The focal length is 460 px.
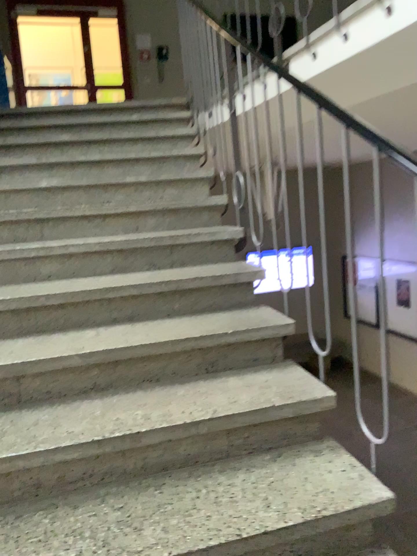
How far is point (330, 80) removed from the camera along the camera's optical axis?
2613mm

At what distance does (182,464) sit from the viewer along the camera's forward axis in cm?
137

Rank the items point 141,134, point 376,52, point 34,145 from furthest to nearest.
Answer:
point 141,134 → point 34,145 → point 376,52

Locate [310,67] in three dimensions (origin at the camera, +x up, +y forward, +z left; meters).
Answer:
(1.16, 2.64, -0.59)

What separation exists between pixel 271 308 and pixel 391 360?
74 centimetres

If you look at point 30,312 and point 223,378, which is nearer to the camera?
point 223,378

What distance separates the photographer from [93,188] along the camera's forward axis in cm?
256

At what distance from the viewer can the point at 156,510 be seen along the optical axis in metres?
1.18

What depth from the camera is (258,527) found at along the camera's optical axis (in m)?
1.09

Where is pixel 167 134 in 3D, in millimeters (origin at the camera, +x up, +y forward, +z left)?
(978, 3303, 287)

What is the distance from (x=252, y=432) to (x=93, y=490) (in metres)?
0.49

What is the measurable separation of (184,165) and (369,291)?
76.2 inches

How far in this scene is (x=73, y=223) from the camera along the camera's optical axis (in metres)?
2.38

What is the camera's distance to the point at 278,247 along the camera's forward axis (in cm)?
179

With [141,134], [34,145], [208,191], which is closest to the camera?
[208,191]

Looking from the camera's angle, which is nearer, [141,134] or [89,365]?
[89,365]

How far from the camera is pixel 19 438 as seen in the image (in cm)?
129

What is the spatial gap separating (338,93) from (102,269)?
1744 millimetres

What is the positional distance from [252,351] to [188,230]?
0.74m

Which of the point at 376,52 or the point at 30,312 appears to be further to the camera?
the point at 376,52

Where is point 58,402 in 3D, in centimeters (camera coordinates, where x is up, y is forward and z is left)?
(-43, 152, 49)

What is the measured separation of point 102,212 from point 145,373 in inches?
41.4

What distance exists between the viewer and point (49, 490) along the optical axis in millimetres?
1285
